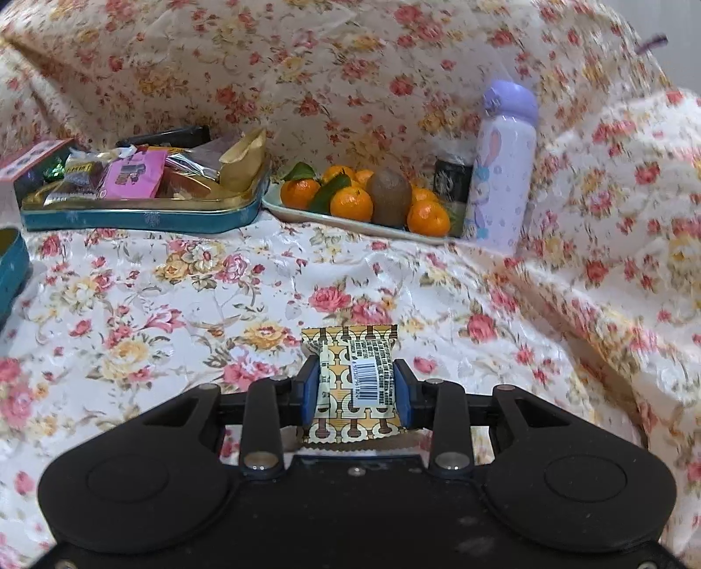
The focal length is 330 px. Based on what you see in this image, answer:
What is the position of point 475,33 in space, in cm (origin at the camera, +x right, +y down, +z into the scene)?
(12.8, -28.0, 26.1)

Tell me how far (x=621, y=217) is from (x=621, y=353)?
0.129m

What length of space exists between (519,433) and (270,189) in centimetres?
33.0

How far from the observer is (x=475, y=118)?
33.3 centimetres

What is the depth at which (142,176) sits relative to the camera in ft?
0.843

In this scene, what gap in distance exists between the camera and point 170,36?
25.4 cm

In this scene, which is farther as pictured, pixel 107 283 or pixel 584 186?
pixel 584 186

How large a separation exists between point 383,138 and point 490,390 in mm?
318

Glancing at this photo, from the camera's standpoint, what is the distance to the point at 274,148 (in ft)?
1.290

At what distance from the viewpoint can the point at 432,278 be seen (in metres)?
0.236

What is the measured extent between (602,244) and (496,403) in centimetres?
23.4

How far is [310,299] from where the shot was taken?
219mm

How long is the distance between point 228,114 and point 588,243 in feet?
1.419

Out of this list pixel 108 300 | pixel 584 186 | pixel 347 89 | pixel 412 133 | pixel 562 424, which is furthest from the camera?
pixel 412 133

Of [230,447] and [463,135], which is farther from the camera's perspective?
[463,135]

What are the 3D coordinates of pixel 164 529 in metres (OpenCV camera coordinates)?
(-0.030, 0.038, 0.033)

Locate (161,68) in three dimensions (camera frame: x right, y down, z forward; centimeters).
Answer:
(-24.8, -27.6, 28.3)

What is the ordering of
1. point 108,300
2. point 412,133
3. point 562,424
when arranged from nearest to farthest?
1. point 562,424
2. point 108,300
3. point 412,133

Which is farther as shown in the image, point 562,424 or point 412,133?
point 412,133

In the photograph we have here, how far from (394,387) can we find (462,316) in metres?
0.118

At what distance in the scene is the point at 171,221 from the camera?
0.246 meters

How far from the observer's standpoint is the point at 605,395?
0.171m

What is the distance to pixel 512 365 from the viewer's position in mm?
192
